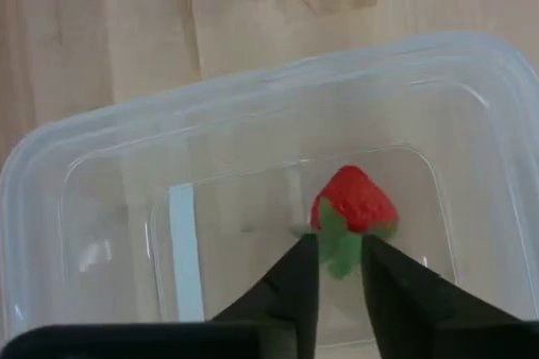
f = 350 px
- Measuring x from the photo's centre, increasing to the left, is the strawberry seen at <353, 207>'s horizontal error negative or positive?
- Negative.
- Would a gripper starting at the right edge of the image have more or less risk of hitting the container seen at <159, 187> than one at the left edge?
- Less.
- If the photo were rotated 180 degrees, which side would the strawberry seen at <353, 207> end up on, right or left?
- Left.
